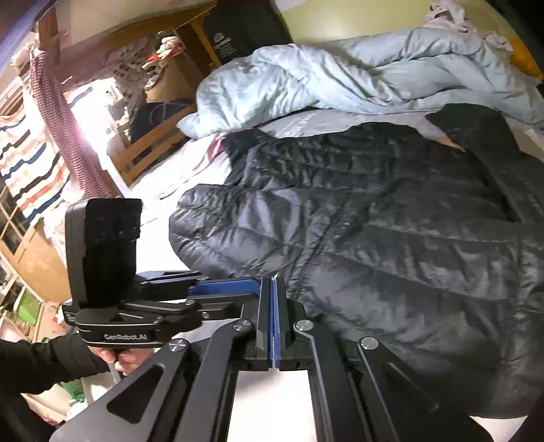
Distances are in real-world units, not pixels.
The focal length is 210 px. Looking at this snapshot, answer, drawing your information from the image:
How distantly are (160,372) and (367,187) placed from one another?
0.297 m

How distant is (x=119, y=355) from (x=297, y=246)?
20.2 cm

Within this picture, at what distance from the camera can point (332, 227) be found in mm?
193

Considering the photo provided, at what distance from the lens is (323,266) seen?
167 millimetres

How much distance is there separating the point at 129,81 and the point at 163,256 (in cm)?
113.9

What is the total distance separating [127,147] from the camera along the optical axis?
0.827 metres

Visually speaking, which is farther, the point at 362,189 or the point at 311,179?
the point at 311,179

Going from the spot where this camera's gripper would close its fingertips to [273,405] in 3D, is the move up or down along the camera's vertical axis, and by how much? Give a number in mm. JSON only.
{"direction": "down", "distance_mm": 121}

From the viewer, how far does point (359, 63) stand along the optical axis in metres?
0.467

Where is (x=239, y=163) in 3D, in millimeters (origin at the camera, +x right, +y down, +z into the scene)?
(-83, -173, 529)

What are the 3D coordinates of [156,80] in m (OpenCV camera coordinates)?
(-0.784, -1.017, 0.998)

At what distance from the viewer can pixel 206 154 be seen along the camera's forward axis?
2.462 feet

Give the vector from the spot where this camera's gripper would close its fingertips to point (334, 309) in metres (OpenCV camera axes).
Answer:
(0.044, 0.021, 0.007)

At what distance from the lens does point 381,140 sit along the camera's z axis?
12.05 inches

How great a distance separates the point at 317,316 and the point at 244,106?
2.598 feet

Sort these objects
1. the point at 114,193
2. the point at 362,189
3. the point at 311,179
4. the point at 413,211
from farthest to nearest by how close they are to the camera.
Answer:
the point at 114,193 → the point at 311,179 → the point at 362,189 → the point at 413,211

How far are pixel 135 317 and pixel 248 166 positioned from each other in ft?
1.044

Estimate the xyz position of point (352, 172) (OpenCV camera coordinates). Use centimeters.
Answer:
(12.8, -8.9, 30.5)

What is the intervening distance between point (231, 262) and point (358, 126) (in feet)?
1.118

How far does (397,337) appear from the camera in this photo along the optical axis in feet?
0.324

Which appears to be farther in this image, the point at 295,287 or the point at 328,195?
the point at 328,195

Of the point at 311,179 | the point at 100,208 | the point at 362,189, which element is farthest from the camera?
the point at 311,179

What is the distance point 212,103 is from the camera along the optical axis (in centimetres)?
73.8

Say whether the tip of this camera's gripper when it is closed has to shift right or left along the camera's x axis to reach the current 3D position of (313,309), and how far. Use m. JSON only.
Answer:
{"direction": "right", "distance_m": 0.031}

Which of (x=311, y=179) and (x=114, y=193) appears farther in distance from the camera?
(x=114, y=193)

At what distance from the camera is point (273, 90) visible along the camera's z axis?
0.653 m

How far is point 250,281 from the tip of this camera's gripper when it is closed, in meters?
0.039
